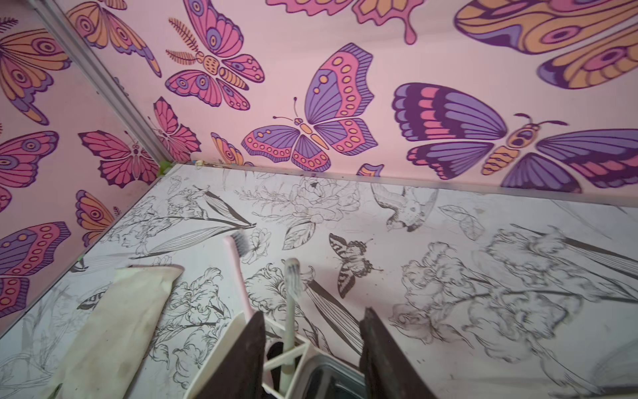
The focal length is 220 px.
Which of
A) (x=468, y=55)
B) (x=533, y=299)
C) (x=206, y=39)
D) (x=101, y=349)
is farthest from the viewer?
(x=206, y=39)

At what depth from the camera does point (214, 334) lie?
0.301 m

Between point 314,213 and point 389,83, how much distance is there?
0.226 meters

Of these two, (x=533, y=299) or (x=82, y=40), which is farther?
(x=82, y=40)

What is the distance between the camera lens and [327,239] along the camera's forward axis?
36.2cm

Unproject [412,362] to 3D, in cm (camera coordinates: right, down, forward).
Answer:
(10.7, 16.7, 24.0)

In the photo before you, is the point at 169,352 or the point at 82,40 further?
the point at 82,40

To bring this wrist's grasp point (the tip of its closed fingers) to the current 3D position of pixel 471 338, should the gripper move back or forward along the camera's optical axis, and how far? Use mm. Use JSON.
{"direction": "forward", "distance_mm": 148}

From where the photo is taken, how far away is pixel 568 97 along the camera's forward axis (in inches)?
10.87

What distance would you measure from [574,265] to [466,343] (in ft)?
0.542

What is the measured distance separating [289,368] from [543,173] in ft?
1.446

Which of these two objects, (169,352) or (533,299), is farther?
(169,352)

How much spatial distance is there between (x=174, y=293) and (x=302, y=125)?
1.128 feet

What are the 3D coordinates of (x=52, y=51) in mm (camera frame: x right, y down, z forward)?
(-517, -266, 443)

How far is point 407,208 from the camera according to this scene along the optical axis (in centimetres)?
36.9

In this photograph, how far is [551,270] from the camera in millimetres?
270

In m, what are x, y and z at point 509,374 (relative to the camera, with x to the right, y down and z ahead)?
(0.193, 0.164, 0.220)

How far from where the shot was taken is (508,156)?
0.346 meters

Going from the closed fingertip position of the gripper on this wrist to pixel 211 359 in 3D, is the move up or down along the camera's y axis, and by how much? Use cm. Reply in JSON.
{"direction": "down", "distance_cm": 7.1}

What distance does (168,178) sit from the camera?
0.571m

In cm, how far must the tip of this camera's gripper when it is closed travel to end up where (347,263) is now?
24.2

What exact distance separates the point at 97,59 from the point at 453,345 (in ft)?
2.592

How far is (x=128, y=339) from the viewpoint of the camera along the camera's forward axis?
0.304 m

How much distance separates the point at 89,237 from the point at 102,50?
0.389 metres

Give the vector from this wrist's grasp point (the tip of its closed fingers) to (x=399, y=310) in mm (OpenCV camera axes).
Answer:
(105, 81, 180)

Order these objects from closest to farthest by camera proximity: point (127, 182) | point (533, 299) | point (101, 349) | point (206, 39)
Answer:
point (533, 299) → point (101, 349) → point (206, 39) → point (127, 182)

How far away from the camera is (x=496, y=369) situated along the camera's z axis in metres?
0.224
